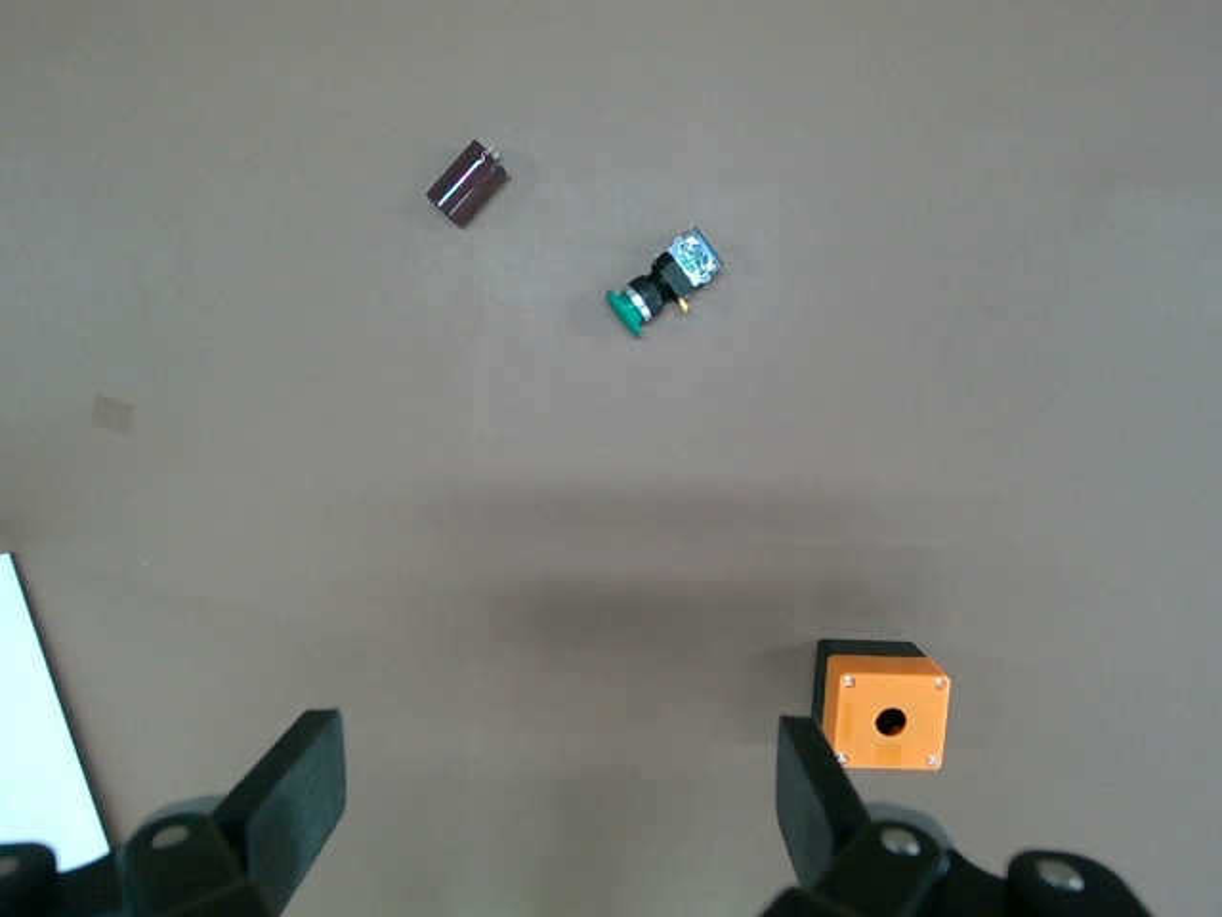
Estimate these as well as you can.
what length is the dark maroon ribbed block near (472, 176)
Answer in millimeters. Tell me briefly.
The longest visible dimension of the dark maroon ribbed block near (472, 176) is 52 mm.
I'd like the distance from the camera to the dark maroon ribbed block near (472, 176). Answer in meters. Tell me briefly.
The z-distance from the camera to the dark maroon ribbed block near (472, 176) is 0.502 m.
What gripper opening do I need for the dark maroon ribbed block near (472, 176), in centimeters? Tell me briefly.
The dark maroon ribbed block near (472, 176) measures 3.1 cm across.
